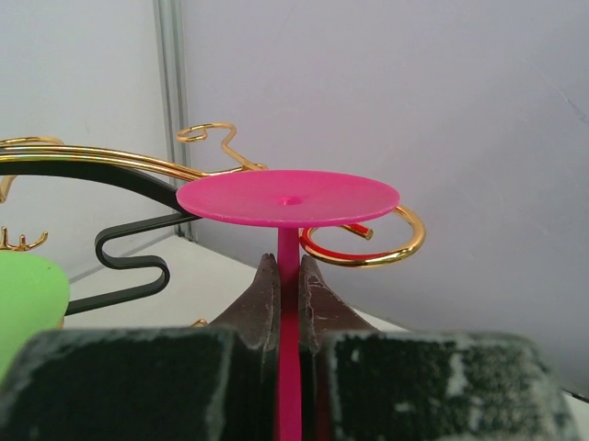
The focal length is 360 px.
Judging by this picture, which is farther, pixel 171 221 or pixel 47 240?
pixel 47 240

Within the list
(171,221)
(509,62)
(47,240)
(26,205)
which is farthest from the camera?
(47,240)

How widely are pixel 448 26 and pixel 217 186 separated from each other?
387 millimetres

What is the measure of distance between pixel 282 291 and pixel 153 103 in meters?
0.586

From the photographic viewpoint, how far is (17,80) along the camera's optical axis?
1.424ft

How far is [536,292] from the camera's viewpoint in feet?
1.446

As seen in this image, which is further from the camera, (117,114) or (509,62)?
(117,114)

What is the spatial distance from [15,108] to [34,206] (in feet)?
0.428

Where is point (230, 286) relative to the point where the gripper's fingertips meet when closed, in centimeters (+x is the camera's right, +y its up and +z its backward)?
(-10.1, -8.3, -40.7)

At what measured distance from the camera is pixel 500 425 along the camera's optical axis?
0.095 feet

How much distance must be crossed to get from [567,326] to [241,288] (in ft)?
1.424

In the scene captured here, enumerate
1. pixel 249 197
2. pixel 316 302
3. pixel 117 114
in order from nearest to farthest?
pixel 316 302 → pixel 249 197 → pixel 117 114

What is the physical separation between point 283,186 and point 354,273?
1.484 feet

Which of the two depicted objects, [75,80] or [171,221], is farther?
[75,80]

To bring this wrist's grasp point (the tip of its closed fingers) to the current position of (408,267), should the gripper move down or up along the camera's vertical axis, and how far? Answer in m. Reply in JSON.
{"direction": "down", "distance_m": 0.049}

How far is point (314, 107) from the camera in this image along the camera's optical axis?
509 mm

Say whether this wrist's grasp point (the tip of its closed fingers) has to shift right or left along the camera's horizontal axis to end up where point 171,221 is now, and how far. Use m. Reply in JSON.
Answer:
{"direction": "left", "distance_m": 0.068}

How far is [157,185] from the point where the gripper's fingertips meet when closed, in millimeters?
88

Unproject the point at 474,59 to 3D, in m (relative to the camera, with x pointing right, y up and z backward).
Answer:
(0.196, 0.179, -0.392)

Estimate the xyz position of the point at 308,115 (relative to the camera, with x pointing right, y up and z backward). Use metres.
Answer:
(0.017, 0.153, -0.517)

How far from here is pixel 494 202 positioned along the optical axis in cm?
43.1

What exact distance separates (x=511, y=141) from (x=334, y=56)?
24.1 centimetres

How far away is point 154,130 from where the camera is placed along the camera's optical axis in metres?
0.622

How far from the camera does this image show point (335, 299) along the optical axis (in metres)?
0.098

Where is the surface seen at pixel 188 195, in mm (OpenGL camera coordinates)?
(-35, 8, -116)

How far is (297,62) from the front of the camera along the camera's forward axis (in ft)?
1.632

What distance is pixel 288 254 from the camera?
0.393 feet
